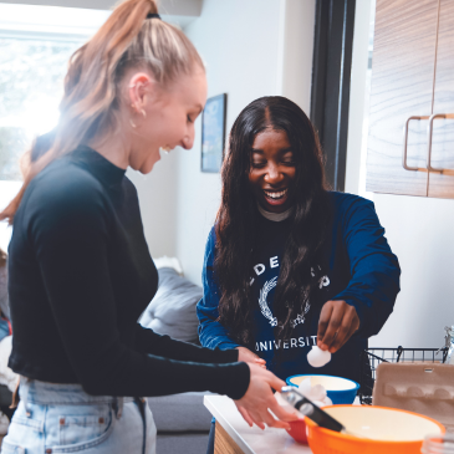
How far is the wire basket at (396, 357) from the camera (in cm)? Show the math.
Edges: (359, 397), (447, 348)
True span ≈ 22.9 cm
Span in the image = √((447 − 359)² + (397 − 348)²) = 101 px
Focal length ≈ 610 px
Distance = focal length × true span ÷ span in the image = 610 × 22.9 ÷ 101 = 138.3 cm
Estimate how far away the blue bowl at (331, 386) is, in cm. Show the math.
Edges: (286, 378), (355, 397)
True span ≈ 13.8 cm
Span in the image = √((355 − 286)² + (397 − 378)²) = 72 px
Distance = focal length × true span ÷ span in the image = 610 × 13.8 ÷ 72 = 116.9 cm
